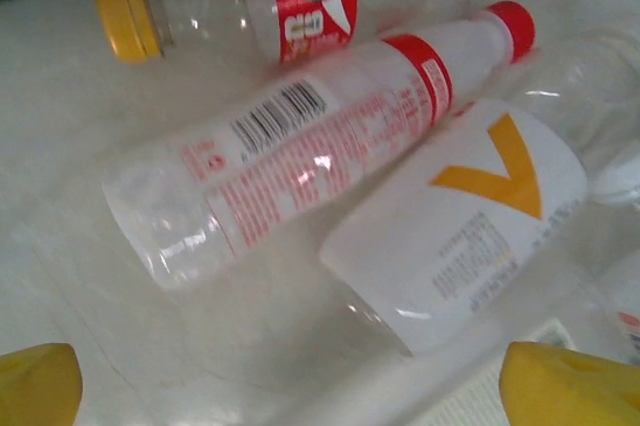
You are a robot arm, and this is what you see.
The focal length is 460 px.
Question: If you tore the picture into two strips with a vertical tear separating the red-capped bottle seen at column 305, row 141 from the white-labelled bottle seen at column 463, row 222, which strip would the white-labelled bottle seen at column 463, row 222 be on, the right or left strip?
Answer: Right.

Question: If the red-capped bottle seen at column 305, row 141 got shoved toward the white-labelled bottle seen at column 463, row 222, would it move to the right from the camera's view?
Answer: Yes.

